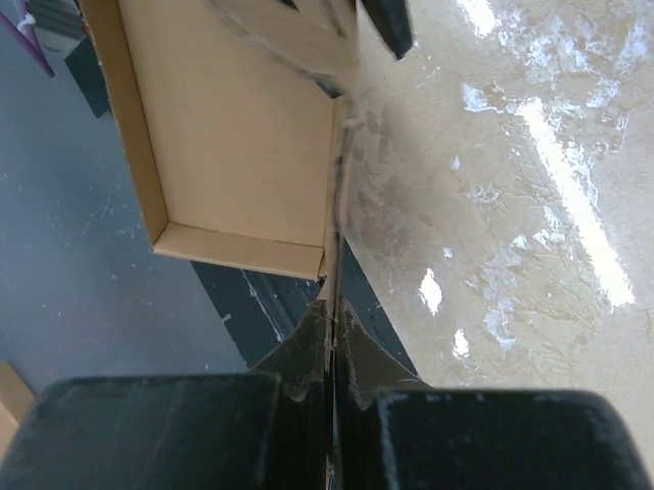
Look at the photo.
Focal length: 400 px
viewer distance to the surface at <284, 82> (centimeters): 23.0
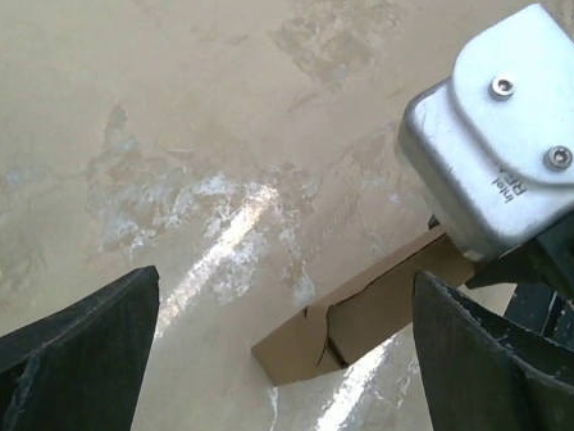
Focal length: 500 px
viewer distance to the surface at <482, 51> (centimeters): 10.9
